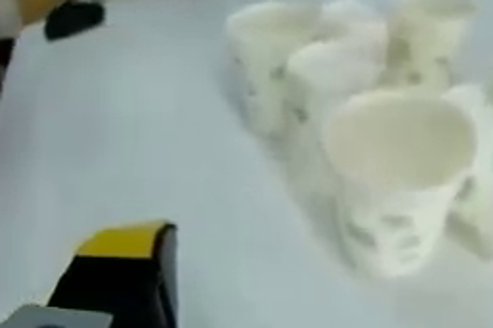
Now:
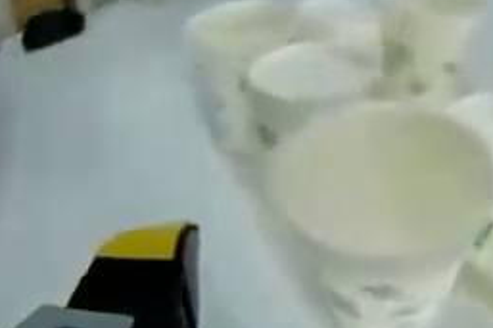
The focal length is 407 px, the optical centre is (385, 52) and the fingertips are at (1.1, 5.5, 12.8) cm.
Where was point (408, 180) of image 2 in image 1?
[411, 145]
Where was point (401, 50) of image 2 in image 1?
[404, 47]
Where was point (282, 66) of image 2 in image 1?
[313, 59]
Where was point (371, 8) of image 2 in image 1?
[378, 12]
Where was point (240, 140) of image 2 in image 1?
[272, 123]
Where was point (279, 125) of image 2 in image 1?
[313, 108]
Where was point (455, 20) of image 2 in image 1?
[448, 22]
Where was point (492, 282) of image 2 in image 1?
[473, 229]
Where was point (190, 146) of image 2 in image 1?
[217, 131]
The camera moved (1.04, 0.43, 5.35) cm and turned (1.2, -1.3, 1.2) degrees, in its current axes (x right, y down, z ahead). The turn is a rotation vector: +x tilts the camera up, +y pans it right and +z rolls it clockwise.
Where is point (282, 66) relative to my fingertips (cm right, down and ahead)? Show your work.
In image 1: (313, 59)
Lens distortion: small
With the camera's turn undone = (313, 59) rotated by (-1.2, 1.3, -1.2) degrees = (323, 69)
Parallax in x = 323 - 282 = 41 px
Pixels from centre = 323 - 385 = -62 px
Depth = (focal length * move right - pixels from centre * move ahead) / parallax = (407 * 1.04 - (-62) * 5.35) / 41 = (423.28 - (-331.7)) / 41 = 754.98 / 41 = 18.4 cm
Right of the camera = (x - centre x) * depth / focal length = (282 - 385) * 18.4 / 407 = -4.7 cm
Down from the camera = (y - centre y) * depth / focal length = (66 - 52) * 18.4 / 407 = 0.6 cm
From the fingertips = (right, down, depth) - fingertips = (-4.7, 0.6, 18.4) - (1.1, 5.5, 12.8) = (-5.8, -4.9, 5.6) cm
Between the fingers? no
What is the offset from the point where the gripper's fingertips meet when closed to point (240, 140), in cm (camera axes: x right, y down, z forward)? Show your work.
In image 1: (272, 123)
Lens distortion: too large to triangulate
Depth ≈ 24.3 cm
Right of the camera ≈ -9.2 cm
Down from the camera ≈ 5.6 cm
From the fingertips = (right, down, depth) - fingertips = (-9.2, 5.6, 24.3) - (1.1, 5.5, 12.8) = (-10.3, 0.1, 11.5) cm
Between the fingers? no
